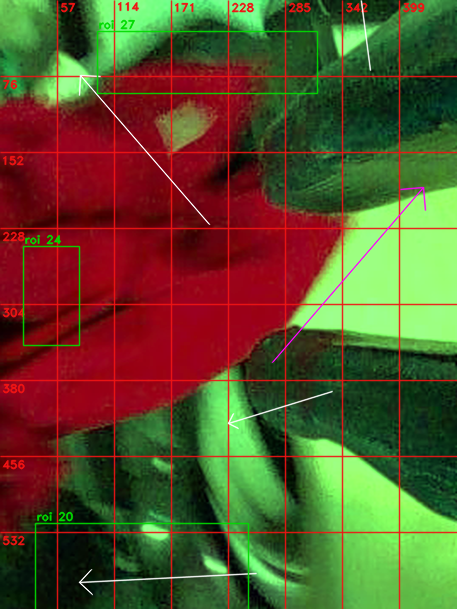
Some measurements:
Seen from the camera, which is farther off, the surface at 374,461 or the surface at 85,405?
The surface at 85,405

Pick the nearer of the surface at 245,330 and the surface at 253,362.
The surface at 253,362

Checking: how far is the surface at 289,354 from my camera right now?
About 3.3 inches

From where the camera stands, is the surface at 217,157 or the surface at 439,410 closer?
The surface at 439,410

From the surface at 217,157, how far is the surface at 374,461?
About 10.6 inches

